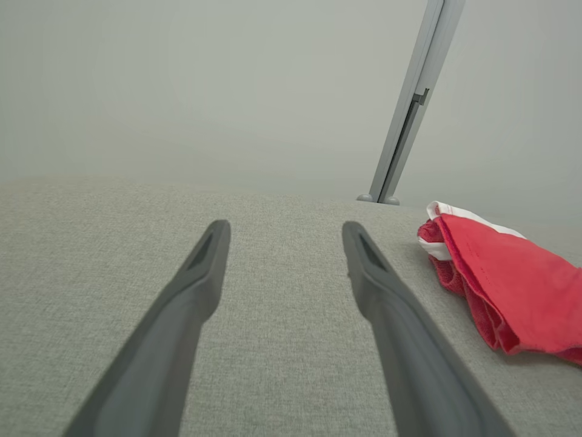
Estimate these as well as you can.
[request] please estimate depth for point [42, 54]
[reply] 0.581 meters
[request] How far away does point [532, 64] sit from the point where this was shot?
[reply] 0.578 meters
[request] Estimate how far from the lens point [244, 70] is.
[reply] 0.598 meters
